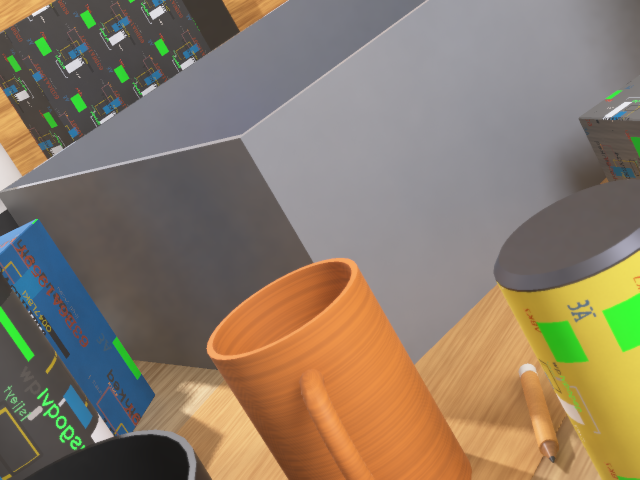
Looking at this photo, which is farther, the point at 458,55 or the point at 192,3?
the point at 192,3

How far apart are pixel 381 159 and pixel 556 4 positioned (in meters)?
0.184

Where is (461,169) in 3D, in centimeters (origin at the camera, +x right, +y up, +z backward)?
(8.6, 4.3, -67.6)

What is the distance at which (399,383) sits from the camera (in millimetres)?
487

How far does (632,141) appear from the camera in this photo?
63.0 centimetres

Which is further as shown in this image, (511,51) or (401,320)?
(511,51)

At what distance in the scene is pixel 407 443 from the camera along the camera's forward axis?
0.486 metres

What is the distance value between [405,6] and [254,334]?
71.1cm

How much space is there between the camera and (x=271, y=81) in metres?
1.069

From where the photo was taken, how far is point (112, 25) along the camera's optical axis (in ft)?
3.350

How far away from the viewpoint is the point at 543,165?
716 millimetres

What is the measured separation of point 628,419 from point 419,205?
263 mm

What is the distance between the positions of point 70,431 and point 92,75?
46.6 cm

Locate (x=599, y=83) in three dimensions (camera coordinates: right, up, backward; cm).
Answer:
(18.9, 10.6, -74.9)

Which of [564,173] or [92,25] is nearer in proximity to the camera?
[564,173]

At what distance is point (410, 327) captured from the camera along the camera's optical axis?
0.649 metres

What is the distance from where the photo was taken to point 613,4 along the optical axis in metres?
0.760
